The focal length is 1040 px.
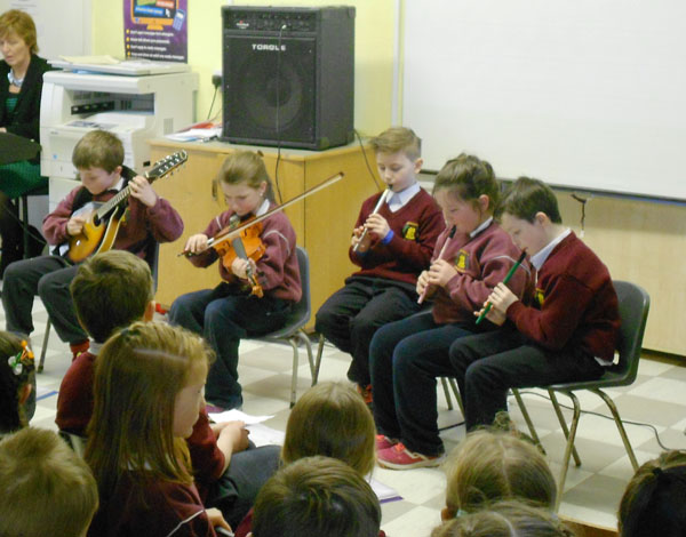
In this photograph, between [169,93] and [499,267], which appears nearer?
[499,267]

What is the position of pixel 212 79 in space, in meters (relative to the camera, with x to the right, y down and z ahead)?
(-0.63, -0.92, 5.02)

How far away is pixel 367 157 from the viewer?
4.51m

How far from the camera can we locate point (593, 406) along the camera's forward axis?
3.69 metres

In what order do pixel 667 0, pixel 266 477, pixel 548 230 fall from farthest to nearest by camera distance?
pixel 667 0, pixel 548 230, pixel 266 477

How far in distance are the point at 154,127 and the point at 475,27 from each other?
1544 mm

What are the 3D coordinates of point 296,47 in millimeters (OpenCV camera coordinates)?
(-187, -894, 4195)

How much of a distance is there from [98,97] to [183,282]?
110 cm

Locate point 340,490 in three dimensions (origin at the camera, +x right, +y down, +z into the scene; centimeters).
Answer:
(0, 30, 141)

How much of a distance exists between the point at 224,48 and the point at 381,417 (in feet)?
6.15

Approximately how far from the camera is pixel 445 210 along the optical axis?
3.25 m

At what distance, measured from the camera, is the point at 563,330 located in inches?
111

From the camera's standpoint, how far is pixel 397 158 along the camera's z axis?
361cm

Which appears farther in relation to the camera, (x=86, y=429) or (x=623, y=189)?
(x=623, y=189)

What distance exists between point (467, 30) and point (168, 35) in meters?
1.64

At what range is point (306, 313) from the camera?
3621 mm

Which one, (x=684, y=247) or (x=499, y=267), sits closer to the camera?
(x=499, y=267)

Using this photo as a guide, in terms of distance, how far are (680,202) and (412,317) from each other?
1.28 m

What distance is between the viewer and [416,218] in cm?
362

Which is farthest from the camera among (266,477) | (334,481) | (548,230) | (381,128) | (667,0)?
(381,128)

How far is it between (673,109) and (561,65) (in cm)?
48

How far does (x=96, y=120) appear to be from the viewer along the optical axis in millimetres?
4859

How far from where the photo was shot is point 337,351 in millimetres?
4332
